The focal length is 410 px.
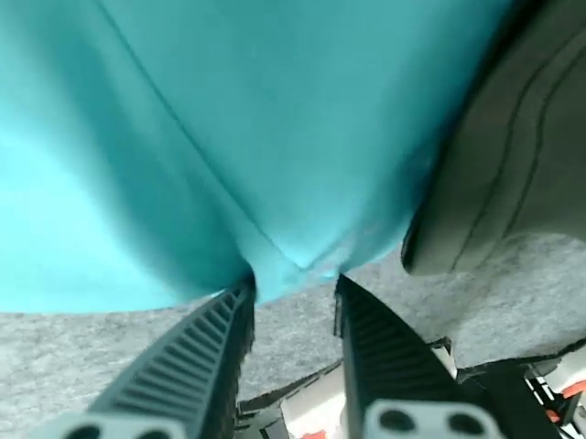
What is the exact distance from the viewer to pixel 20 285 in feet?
0.363

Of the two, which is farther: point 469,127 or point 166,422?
point 469,127

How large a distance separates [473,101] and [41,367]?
169 mm

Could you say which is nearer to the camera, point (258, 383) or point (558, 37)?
point (558, 37)

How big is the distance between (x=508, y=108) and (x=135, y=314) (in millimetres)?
132

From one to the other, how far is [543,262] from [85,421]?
0.196m

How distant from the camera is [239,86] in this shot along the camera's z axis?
90 millimetres

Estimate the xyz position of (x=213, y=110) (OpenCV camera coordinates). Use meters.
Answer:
(-0.017, -0.025, 0.093)

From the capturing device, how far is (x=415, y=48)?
0.094 metres

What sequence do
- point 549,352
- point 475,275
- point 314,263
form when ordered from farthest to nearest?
point 549,352, point 475,275, point 314,263

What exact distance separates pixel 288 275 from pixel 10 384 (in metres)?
0.116

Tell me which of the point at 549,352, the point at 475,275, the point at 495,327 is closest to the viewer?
the point at 475,275

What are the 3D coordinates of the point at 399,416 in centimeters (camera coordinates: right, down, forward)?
(2.0, 3.5, 7.5)

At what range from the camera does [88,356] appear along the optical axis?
0.155 meters

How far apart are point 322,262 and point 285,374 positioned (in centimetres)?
9.1

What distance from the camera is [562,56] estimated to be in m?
0.102

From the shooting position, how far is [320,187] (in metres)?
0.116

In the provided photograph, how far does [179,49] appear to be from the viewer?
0.081 meters

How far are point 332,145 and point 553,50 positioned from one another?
0.189 feet

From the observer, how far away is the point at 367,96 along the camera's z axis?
0.329 ft

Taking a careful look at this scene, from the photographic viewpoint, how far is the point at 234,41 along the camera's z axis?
3.26 inches

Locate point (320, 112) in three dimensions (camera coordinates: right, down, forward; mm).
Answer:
(7, -27, 100)

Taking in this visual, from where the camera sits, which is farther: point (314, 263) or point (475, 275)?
point (475, 275)
